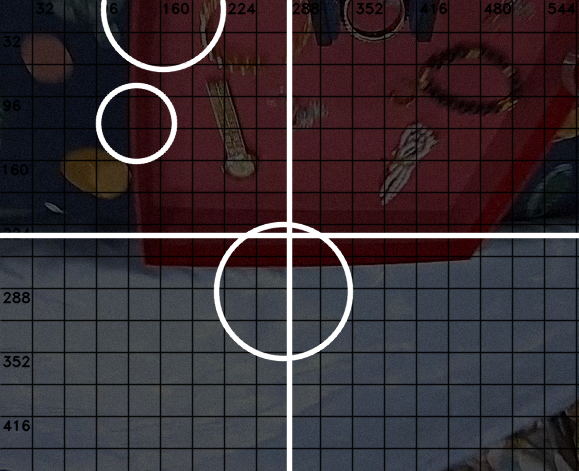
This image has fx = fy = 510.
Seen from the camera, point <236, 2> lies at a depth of 238 mm.
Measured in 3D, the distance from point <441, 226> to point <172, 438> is 515 mm.
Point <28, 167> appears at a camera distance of 314 mm.
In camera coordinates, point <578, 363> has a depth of 695 mm.
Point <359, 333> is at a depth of 472 mm.
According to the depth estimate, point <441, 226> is 387 mm from the camera.
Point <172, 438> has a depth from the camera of 690 mm.
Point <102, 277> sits 363 mm from the camera.
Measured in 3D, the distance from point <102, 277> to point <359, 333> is 235 mm.
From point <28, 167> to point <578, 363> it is 763 mm.
